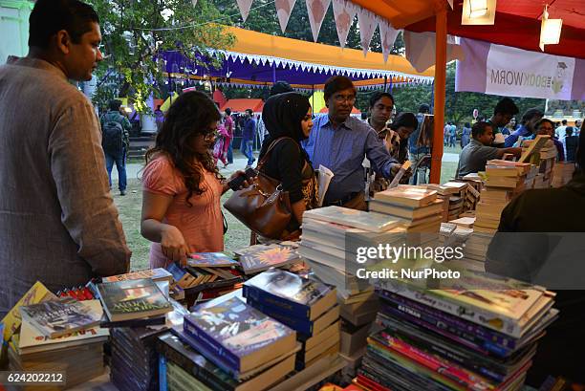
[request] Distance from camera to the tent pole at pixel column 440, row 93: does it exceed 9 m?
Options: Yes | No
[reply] No
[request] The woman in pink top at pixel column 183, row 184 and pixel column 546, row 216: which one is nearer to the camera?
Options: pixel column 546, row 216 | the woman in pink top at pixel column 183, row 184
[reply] pixel column 546, row 216
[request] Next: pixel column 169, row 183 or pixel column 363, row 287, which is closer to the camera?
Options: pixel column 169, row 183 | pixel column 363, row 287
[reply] pixel column 363, row 287
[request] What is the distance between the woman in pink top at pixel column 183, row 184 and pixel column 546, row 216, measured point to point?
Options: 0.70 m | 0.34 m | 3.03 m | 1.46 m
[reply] 1.46 m
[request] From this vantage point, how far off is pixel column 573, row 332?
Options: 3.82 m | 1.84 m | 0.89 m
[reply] 1.84 m
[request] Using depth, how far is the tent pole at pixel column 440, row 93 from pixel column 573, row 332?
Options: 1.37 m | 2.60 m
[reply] 2.60 m
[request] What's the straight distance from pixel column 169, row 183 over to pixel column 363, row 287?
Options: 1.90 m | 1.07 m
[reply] 1.07 m
